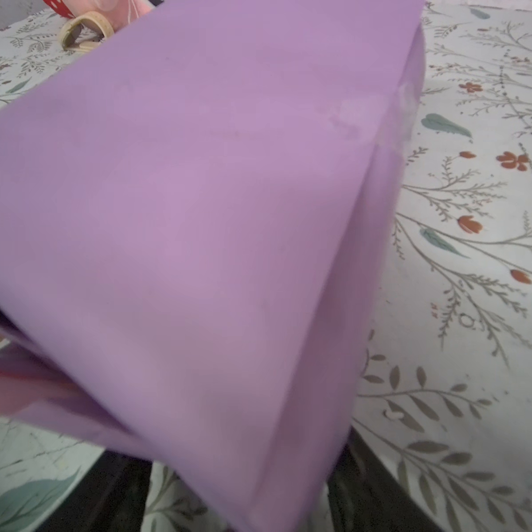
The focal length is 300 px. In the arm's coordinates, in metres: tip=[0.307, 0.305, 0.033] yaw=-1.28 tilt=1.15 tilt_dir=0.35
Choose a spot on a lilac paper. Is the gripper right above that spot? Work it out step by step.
Lilac paper: pixel (154, 222)
Going straight down, the gripper lands at: (242, 439)
Offset right in the image ≈ -0.011 m
Offset up in the image ≈ 0.029 m
Image right, in the arm's axes = (cos(yaw), sin(yaw)) = (cos(-1.28), sin(-1.28)) = (0.287, -0.958)
Image up, in the arm's axes = (-sin(yaw), cos(yaw)) = (0.958, 0.287)
Move = offset right * image right + offset up * image up = -0.011 * (0.287, -0.958) + 0.029 * (0.958, 0.287) = (0.025, 0.019) m
Goal = tip + move = (0.307, 0.305) + (0.025, 0.019) = (0.332, 0.324) m
Length of the move = sqrt(0.025^2 + 0.019^2) = 0.031 m
Lined up (within 0.02 m)? 0.031 >= 0.02, so no
